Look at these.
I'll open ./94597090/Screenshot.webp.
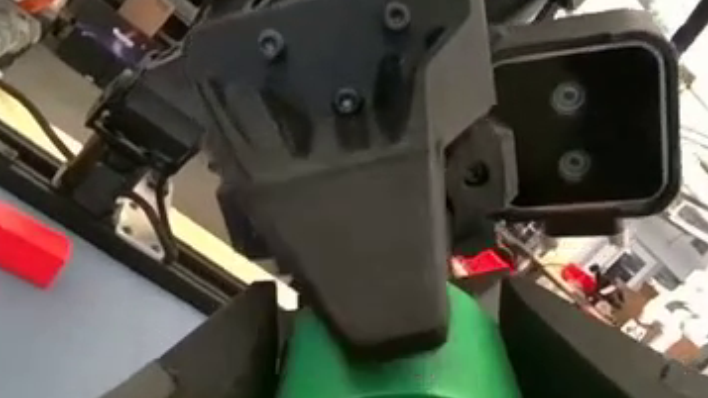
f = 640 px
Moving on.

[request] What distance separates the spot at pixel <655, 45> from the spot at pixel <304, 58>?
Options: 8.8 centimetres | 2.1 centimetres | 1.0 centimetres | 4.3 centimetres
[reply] 8.8 centimetres
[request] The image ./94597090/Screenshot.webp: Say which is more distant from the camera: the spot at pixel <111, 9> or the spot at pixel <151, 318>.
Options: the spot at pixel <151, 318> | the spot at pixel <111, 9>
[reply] the spot at pixel <111, 9>
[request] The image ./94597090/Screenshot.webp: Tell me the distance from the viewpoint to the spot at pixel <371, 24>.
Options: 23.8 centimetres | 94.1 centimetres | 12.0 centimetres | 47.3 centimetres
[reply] 12.0 centimetres
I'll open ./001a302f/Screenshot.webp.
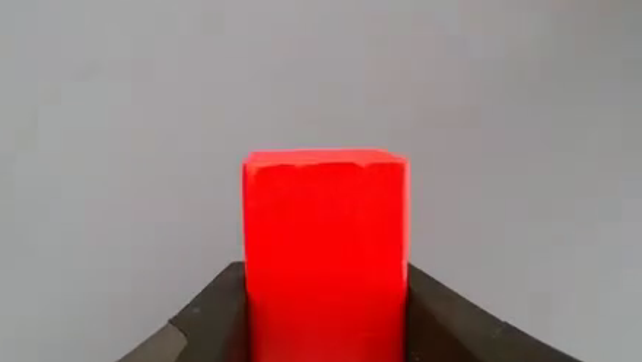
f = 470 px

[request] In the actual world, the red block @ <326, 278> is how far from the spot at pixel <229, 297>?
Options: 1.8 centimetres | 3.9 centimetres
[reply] 1.8 centimetres
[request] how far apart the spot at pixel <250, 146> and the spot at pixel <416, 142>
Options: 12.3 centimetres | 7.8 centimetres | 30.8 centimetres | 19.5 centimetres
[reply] 7.8 centimetres
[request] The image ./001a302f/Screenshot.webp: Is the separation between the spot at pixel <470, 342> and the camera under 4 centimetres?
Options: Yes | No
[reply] No
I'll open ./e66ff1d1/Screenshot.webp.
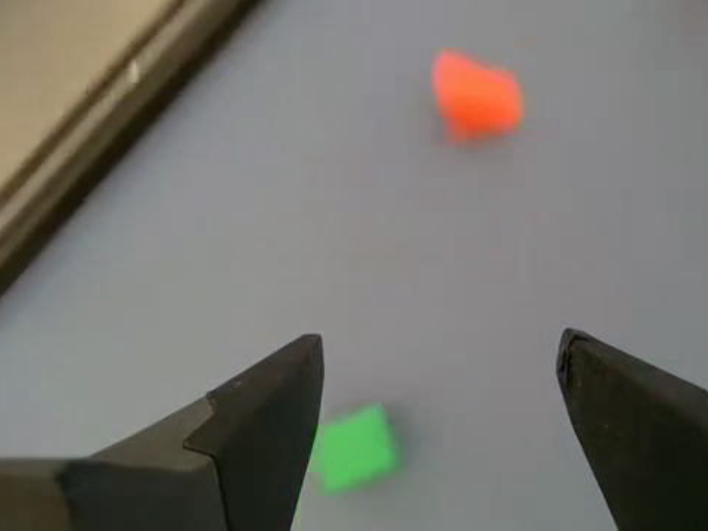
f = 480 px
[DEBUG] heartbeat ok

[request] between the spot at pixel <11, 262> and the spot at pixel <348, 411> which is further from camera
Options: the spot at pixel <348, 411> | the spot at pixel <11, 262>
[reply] the spot at pixel <11, 262>
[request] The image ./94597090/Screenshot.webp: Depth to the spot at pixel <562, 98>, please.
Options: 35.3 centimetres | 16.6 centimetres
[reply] 16.6 centimetres
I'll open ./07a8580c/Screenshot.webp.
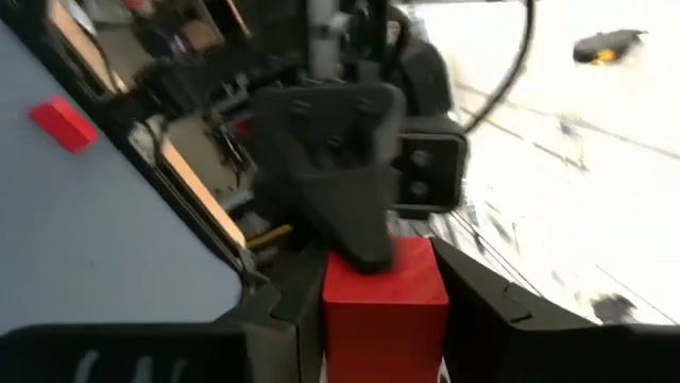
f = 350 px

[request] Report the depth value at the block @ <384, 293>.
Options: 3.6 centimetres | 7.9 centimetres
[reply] 7.9 centimetres
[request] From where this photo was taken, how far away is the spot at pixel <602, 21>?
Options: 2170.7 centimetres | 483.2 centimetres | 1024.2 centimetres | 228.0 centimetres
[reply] 228.0 centimetres
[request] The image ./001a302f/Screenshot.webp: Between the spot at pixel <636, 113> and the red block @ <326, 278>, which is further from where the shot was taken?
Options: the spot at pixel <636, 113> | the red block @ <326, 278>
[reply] the spot at pixel <636, 113>
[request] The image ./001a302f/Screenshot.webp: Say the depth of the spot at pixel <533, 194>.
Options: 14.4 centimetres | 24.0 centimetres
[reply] 24.0 centimetres
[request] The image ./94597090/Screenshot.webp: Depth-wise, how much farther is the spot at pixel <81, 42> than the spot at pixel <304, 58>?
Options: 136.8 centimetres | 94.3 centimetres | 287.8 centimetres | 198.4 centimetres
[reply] 287.8 centimetres
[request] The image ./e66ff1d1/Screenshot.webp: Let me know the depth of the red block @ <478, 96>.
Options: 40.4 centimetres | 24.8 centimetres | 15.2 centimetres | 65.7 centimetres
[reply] 24.8 centimetres
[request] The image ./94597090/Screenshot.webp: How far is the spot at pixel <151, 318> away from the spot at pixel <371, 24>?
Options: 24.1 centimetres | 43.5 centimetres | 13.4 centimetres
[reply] 43.5 centimetres
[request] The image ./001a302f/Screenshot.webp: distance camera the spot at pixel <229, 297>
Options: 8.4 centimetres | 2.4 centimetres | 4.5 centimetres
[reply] 8.4 centimetres
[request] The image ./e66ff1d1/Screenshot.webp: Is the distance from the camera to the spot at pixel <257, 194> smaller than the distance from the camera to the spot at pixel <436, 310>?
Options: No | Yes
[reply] No
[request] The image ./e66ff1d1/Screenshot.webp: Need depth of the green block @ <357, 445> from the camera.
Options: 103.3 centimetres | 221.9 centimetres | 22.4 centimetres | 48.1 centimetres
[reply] 22.4 centimetres
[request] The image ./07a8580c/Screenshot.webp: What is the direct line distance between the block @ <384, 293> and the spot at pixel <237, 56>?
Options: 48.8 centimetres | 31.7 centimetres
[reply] 48.8 centimetres
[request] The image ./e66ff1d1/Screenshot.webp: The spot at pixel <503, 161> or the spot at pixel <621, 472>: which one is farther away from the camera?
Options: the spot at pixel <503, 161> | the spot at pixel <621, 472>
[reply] the spot at pixel <503, 161>
